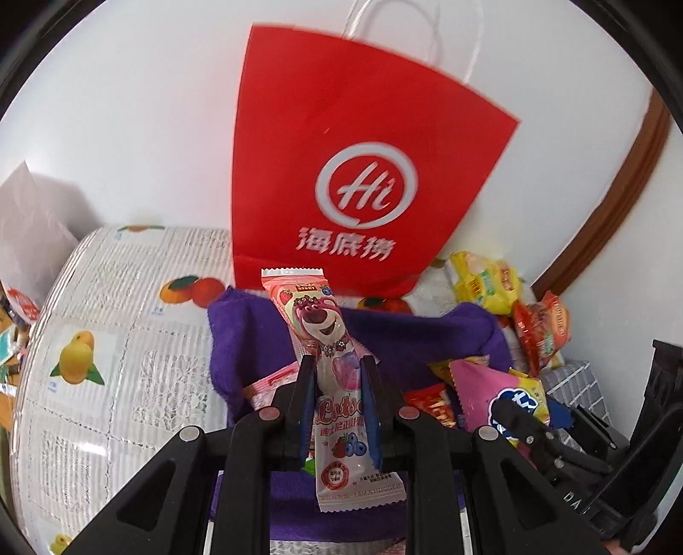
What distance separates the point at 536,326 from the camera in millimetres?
334

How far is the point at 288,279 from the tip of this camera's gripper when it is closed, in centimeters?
5.0

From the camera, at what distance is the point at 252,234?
237mm

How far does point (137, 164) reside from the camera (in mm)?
245

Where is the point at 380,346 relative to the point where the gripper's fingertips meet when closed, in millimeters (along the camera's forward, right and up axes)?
(155, 49, -22)

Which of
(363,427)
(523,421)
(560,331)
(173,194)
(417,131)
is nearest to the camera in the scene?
(363,427)

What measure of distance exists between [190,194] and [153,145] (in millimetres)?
93

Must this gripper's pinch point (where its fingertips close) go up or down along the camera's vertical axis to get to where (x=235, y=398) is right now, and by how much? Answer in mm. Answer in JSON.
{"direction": "down", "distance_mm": 45}

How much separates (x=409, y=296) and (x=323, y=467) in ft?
0.998

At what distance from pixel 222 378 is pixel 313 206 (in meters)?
0.163

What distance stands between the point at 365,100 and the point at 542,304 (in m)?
0.436

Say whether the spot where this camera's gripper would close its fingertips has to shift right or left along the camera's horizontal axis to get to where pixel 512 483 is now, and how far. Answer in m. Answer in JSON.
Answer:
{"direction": "right", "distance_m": 0.050}

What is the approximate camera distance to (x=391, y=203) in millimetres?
219

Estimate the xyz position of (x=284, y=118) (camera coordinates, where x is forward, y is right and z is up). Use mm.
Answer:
(151, -37, 125)

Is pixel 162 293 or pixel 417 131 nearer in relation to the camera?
pixel 417 131

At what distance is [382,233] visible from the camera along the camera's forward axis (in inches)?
9.73

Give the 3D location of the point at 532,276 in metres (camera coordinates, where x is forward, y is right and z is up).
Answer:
(0.537, 0.502, 0.052)

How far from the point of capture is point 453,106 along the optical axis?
0.147 meters

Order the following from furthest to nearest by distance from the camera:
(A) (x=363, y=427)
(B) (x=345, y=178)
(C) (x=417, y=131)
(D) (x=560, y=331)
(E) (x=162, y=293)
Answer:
(D) (x=560, y=331) → (E) (x=162, y=293) → (B) (x=345, y=178) → (C) (x=417, y=131) → (A) (x=363, y=427)

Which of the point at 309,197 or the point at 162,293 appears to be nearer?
the point at 309,197

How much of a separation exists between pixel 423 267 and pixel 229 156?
0.275 m

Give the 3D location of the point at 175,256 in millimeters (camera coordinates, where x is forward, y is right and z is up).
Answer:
(299, -214, 52)

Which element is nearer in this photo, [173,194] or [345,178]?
[345,178]

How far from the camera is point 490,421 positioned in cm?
14.3

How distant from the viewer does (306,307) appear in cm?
12.2

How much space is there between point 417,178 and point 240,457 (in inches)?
8.79

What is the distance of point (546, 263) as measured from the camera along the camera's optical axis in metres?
0.501
